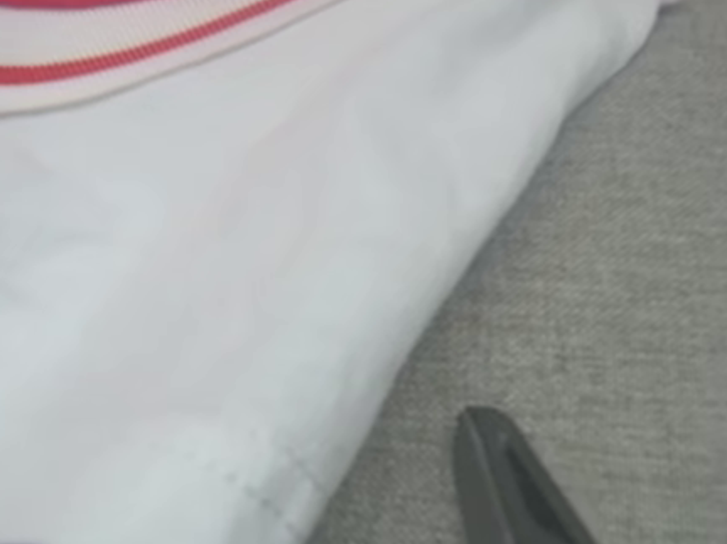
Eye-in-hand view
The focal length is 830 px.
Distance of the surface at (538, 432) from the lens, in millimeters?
Depth: 104 millimeters.
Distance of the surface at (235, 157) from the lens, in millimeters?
Depth: 117 millimeters.
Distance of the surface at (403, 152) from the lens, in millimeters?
Depth: 114 millimeters.
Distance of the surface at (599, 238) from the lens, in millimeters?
Depth: 121 millimeters.
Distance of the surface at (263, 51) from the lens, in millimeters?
Depth: 126 millimeters.
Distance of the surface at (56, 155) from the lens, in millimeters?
Depth: 115 millimeters.
